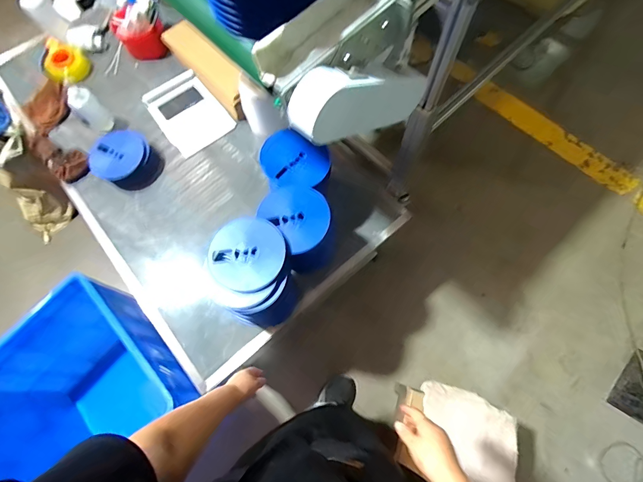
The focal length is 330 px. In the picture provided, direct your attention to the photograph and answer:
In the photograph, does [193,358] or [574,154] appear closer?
[193,358]

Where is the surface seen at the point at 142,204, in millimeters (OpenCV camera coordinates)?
(-583, -119, 1086)

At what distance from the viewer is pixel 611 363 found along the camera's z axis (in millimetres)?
1267

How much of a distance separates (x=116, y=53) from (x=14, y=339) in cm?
105.2

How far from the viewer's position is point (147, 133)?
1079 mm

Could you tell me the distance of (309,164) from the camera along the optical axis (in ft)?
2.843

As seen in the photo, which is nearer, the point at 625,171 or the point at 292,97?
the point at 292,97

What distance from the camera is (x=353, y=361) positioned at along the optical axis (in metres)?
1.325

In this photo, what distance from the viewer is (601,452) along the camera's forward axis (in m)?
1.210

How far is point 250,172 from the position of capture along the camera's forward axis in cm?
111.4

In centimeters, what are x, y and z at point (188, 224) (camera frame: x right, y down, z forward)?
(-42.7, -5.3, 107.0)

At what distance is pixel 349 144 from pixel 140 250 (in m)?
0.812

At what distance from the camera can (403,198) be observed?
143.1cm

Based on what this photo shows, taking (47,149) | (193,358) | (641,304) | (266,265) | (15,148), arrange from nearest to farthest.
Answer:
(266,265), (193,358), (47,149), (15,148), (641,304)

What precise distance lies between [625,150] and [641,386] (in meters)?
1.025

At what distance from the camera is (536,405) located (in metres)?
1.265

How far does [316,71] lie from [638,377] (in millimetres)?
1609

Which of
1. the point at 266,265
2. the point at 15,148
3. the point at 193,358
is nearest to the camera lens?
the point at 266,265

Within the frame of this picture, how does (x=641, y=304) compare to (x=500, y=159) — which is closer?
(x=641, y=304)

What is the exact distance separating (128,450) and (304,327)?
3.292 feet

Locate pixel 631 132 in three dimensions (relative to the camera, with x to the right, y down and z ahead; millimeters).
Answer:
(1405, -492, 1511)

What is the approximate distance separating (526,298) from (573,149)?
2.615 ft

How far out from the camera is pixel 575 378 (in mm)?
1273
